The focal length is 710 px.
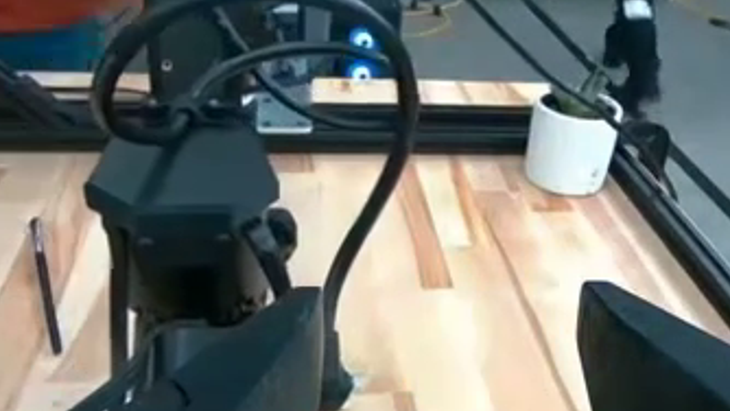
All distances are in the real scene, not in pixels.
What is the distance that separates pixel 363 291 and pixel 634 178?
29.2cm

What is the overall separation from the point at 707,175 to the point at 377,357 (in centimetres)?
255.7

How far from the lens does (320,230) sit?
56.1cm

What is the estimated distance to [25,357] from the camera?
0.429 m

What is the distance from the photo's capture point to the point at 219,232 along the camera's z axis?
24.5cm

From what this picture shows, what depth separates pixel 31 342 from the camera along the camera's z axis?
440 millimetres

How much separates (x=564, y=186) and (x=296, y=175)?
0.240m

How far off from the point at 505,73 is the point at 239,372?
10.685ft

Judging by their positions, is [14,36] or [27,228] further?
[14,36]

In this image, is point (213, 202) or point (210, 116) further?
point (210, 116)

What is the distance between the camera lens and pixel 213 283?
25.8 cm

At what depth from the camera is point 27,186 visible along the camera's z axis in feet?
1.943

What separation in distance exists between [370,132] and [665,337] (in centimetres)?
60.5

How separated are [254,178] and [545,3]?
437.4cm

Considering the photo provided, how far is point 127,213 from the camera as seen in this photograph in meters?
0.237

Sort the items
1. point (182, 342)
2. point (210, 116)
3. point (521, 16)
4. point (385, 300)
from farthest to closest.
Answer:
point (521, 16)
point (385, 300)
point (210, 116)
point (182, 342)

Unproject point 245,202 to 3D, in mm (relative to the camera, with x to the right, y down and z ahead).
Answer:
(-40, -1, 245)

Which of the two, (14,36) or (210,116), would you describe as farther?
(14,36)

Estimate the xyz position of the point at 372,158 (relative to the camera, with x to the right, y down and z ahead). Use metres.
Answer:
(0.008, -0.044, 0.668)

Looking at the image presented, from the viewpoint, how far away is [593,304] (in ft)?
0.322

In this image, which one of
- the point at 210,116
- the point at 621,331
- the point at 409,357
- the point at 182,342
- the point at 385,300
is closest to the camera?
the point at 621,331

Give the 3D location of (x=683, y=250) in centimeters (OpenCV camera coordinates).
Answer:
(25.0, 3.5, 54.7)

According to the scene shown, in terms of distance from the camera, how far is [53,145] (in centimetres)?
64.4
